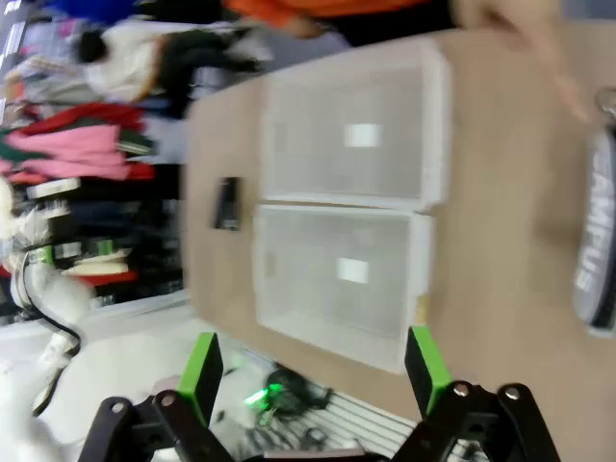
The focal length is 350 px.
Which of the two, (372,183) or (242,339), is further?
(242,339)

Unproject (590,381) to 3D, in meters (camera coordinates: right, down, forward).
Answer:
(0.349, 0.181, 0.306)

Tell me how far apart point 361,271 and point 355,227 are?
0.228 feet

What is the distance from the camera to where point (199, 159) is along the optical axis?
0.86 metres

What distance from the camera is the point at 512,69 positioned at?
13.74 inches

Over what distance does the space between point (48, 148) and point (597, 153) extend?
1.90 meters

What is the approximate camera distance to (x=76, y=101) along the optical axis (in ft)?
7.71

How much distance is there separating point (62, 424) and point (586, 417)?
202.5 centimetres

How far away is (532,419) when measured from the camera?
0.256 feet

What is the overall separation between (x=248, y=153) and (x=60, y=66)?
2825 millimetres

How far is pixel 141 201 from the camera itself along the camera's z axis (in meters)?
1.79

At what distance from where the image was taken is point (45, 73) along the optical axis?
2123 mm

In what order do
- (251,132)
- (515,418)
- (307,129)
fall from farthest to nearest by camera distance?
(251,132), (307,129), (515,418)

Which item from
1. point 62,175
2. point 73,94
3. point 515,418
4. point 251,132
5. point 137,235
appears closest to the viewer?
point 515,418

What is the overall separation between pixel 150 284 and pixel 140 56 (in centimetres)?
151.0

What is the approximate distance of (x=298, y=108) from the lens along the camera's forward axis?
23.05 inches

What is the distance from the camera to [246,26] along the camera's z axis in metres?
2.02

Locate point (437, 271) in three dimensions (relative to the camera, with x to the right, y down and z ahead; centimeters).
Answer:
(17.4, 4.9, 45.5)

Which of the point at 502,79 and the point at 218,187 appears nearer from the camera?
the point at 502,79

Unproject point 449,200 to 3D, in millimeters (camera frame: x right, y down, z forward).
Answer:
(183, -47, 435)

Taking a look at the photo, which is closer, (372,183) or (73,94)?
(372,183)

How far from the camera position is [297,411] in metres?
0.85

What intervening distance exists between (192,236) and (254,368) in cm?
42.4
